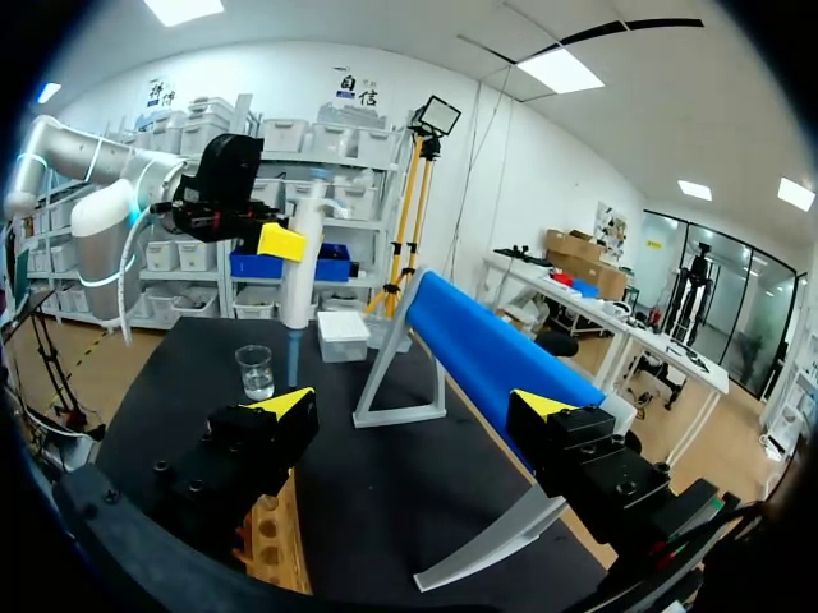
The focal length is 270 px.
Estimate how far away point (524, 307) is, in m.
2.857
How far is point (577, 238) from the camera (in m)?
2.805
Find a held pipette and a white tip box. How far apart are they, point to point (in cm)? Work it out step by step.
Held pipette: pixel (295, 273), depth ~ 21.9 cm
White tip box: pixel (343, 335), depth ~ 56.3 cm
Offset in the image plane ~ 11.2 cm
Depth offset = 56.3 - 21.9 = 34.4 cm
Total distance = sqrt(offset in the image plane**2 + depth offset**2) = sqrt(11.2**2 + 34.4**2) = 36.2 cm
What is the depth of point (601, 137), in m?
2.362
